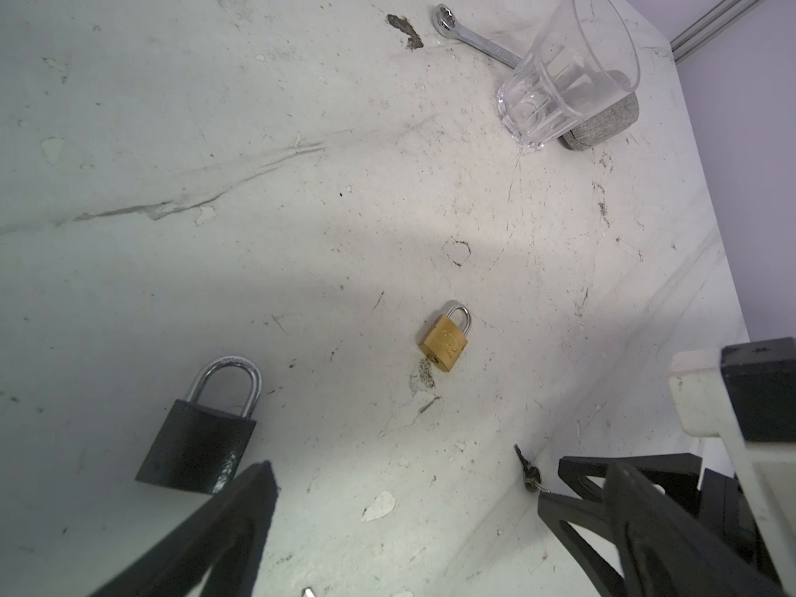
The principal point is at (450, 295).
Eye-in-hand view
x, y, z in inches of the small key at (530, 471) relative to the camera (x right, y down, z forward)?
2.4, 4.6, 9.2
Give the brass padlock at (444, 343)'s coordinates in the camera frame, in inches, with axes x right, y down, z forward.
0.0, 1.1, 8.2
